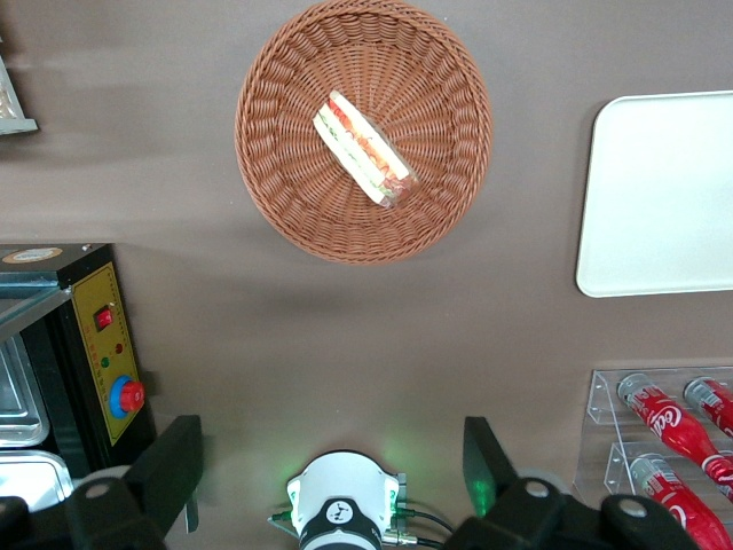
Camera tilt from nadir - 20 deg
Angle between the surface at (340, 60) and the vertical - 88 deg
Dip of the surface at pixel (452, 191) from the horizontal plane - 58 deg
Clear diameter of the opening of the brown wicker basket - 0.273 m
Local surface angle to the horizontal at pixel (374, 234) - 49 deg
